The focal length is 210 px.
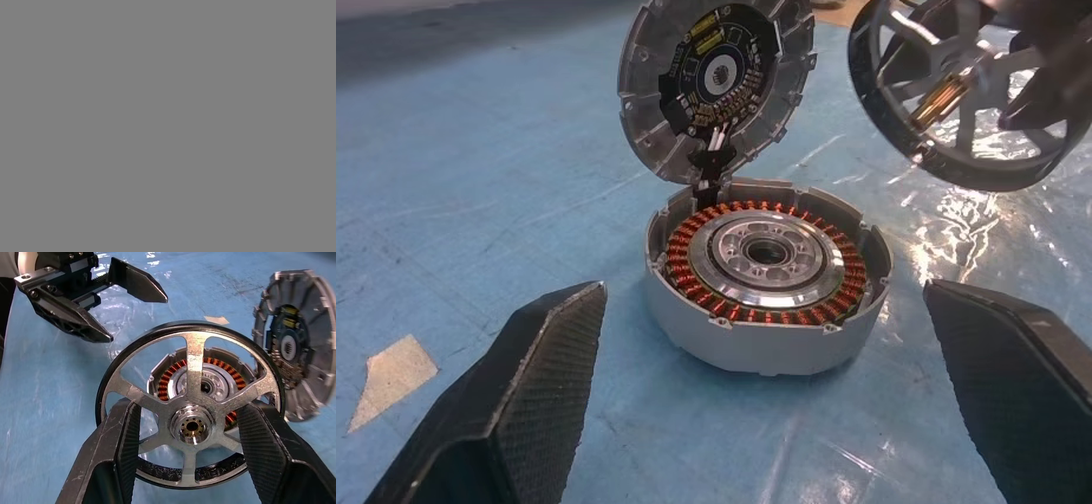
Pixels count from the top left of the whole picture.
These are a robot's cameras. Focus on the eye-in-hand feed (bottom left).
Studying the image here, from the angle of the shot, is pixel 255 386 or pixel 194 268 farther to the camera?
pixel 194 268

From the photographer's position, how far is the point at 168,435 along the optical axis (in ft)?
0.309

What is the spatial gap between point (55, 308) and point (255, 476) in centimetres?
16.1

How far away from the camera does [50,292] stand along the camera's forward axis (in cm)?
15.0

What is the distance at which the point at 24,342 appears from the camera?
0.287 m

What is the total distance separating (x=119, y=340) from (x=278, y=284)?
19.1 cm

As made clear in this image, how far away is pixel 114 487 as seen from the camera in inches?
2.52

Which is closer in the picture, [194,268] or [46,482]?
[46,482]

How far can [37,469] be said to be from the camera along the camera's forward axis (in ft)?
0.570

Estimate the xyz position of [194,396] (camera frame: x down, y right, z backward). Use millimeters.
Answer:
(7, 12, -89)

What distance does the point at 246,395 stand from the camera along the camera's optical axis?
0.089 meters

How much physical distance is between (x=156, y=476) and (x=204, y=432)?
32 millimetres

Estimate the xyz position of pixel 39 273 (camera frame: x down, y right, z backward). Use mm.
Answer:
(-81, -96, -155)

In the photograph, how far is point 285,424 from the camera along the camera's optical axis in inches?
2.79

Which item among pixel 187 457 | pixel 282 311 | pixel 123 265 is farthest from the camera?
pixel 123 265

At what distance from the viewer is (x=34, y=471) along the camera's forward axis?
173 mm

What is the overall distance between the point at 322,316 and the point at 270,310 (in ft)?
0.136
